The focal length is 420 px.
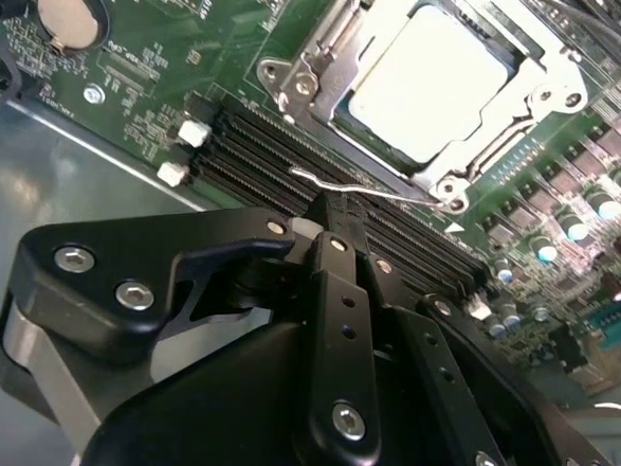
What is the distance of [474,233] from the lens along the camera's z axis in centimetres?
18.8

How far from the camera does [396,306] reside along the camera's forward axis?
0.102m

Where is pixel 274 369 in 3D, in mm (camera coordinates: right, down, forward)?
(-6, 24, 74)

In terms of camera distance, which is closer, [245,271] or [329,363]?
[329,363]

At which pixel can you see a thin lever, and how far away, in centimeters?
(359, 190), 17.5 centimeters

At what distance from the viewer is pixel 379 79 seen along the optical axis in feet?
0.469

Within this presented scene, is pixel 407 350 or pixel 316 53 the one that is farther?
pixel 316 53

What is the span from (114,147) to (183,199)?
0.114 feet

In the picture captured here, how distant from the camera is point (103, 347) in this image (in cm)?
6.6

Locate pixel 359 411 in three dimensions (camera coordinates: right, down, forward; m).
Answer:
(0.008, 0.028, 0.065)

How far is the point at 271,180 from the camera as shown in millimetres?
176

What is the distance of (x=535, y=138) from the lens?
6.29 inches

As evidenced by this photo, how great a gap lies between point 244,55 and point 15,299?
0.112 metres

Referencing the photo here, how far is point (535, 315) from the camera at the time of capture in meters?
0.213

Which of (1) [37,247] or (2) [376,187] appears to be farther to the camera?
(2) [376,187]

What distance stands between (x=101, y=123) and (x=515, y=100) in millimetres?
157

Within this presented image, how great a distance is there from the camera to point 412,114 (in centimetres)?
15.0

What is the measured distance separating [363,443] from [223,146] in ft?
0.429
